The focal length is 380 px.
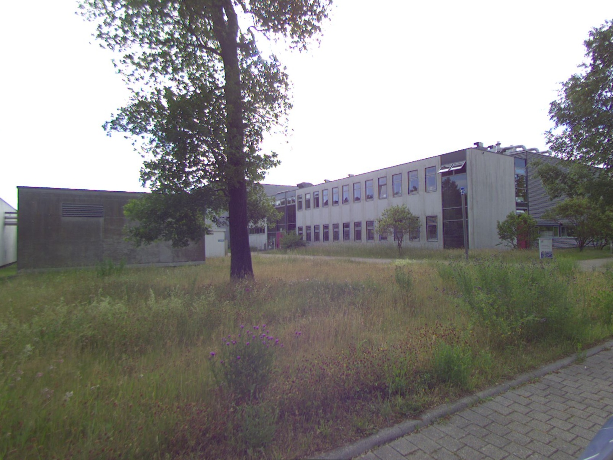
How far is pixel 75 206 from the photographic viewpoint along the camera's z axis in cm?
1902

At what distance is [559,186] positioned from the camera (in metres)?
18.7

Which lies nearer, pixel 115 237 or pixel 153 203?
pixel 153 203

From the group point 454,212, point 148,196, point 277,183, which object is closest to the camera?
point 148,196

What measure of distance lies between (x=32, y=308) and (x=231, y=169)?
5180mm

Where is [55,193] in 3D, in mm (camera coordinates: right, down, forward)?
(-11955, -1657, 18571)

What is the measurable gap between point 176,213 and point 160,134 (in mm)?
3081

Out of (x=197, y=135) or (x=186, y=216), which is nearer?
(x=197, y=135)

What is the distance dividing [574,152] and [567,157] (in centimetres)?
40

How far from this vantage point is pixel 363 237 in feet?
126

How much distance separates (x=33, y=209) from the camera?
18.1 metres

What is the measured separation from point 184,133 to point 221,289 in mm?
3832

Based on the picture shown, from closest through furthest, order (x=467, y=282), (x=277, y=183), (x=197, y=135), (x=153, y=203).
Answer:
(x=467, y=282) < (x=197, y=135) < (x=153, y=203) < (x=277, y=183)

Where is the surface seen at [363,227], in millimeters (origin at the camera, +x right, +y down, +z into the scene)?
(5860, -297, 38525)

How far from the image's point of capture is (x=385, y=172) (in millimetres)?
35800

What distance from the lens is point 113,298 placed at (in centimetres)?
836

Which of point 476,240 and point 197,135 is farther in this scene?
point 476,240

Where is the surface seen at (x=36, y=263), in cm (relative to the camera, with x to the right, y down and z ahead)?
(-1249, 152, 1815)

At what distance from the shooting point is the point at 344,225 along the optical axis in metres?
41.4

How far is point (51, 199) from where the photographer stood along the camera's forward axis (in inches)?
728

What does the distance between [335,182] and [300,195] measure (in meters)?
8.53

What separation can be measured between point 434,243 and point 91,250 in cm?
2428

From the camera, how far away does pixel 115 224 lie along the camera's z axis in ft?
65.2
